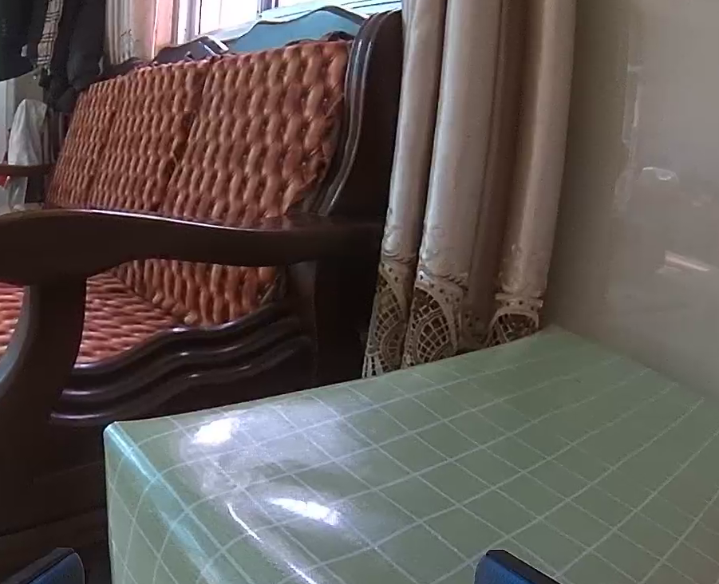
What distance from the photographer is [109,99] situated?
1595 mm

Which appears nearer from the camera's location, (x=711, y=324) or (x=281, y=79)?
(x=711, y=324)

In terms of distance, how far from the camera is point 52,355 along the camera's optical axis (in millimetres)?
578

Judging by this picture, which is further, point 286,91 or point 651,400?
point 286,91

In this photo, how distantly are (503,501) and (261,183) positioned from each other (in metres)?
0.698

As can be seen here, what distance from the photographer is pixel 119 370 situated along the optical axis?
2.219ft

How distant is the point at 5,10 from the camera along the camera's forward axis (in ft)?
5.864

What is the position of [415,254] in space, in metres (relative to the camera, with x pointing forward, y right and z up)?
(0.721, 0.068, 0.046)

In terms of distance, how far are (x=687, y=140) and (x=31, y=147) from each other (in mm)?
2141

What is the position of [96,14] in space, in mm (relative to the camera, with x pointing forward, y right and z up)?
(1813, -871, 1034)

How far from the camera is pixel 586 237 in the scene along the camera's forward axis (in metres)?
0.715

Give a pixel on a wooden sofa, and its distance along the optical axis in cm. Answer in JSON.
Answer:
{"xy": [155, 235], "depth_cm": 60.9}

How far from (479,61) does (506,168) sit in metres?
0.135

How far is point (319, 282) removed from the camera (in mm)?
810

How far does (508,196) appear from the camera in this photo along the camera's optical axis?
715 millimetres

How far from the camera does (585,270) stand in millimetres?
719

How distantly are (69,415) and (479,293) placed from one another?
51.1cm

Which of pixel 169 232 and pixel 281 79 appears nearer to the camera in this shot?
pixel 169 232
